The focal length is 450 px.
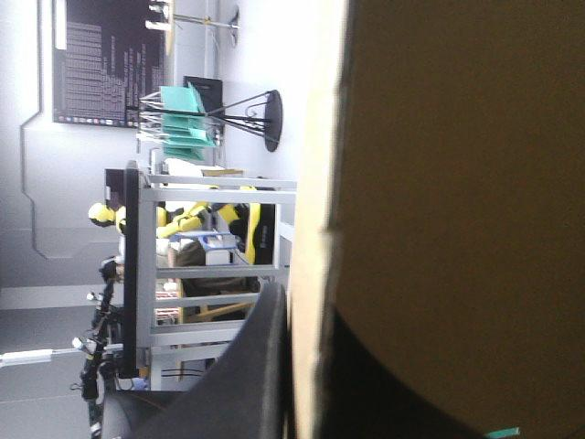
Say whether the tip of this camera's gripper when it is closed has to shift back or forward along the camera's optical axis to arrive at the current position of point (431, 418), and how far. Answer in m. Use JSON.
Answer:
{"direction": "back", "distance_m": 0.059}

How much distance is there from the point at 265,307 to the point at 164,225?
414.4 cm

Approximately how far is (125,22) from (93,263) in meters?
3.117

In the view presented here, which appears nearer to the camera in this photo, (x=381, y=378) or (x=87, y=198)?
(x=381, y=378)

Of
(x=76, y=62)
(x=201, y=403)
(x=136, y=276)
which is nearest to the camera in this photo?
(x=201, y=403)

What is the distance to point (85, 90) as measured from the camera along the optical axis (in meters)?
5.658

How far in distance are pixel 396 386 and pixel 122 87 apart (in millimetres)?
6263

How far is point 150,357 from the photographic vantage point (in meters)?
1.935

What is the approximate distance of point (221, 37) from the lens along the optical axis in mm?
6026

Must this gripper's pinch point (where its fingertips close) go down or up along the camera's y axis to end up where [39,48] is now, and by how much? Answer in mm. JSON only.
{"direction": "up", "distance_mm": 1814}

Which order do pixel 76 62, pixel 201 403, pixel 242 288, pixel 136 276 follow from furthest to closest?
pixel 76 62
pixel 242 288
pixel 136 276
pixel 201 403

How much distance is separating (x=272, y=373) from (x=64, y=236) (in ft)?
21.045

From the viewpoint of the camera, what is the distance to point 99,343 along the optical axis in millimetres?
2075

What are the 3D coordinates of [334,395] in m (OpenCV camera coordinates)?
(0.007, 0.030, 0.068)

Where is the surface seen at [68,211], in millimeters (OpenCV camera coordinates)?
(-2803, 188, 5783)

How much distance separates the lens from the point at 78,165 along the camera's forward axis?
18.872ft

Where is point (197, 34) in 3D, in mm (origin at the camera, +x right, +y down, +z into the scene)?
(-1201, -2146, 5991)

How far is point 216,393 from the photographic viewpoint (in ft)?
0.230

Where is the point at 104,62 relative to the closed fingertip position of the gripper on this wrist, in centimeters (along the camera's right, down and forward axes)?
(-230.5, -171.1, 557.6)

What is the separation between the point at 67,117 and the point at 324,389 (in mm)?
6292

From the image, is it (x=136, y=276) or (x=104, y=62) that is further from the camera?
(x=104, y=62)

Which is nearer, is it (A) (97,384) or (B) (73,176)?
(A) (97,384)

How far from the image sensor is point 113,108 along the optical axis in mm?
5770

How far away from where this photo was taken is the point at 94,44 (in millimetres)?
5638

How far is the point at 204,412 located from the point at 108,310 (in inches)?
106.62

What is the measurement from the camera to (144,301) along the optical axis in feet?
6.177

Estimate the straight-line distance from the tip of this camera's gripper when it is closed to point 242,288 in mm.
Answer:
3983
